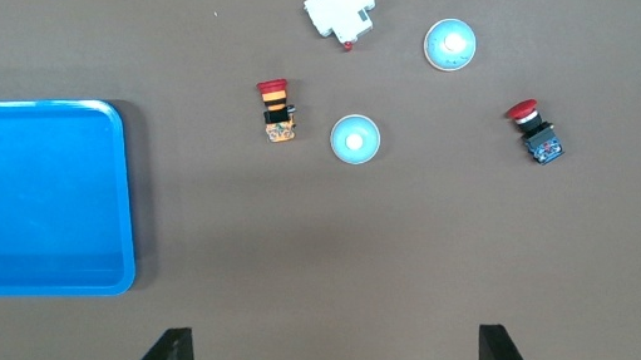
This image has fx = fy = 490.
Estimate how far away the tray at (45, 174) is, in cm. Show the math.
Actual span ≈ 26.4 cm
Edge pixels: (49, 100), (49, 294)
Span in pixels = 294 - 100 = 194 px
Depth = focal length * actual span / span in pixels = 490 * 26.4 / 194 = 66.7 cm
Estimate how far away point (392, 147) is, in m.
0.64
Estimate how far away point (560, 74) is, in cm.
61.6
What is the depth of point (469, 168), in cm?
63.8
